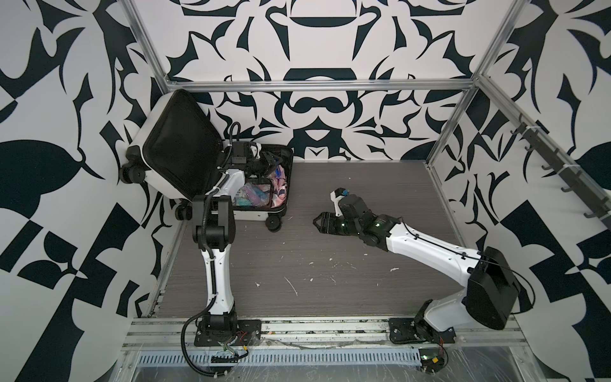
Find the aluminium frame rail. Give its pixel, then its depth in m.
(460, 84), 0.971 m
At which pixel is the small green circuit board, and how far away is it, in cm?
(431, 360), 71.4 cm
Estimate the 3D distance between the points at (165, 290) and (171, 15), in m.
0.93
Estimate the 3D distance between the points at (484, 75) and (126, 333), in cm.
151.8
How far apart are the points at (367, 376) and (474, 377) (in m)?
0.30
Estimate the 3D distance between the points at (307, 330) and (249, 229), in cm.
43.1
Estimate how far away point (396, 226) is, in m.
0.58
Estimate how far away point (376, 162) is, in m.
1.26
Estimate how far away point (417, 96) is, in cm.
104.1
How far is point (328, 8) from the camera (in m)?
0.78
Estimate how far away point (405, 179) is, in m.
1.22
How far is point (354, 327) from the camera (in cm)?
76.7
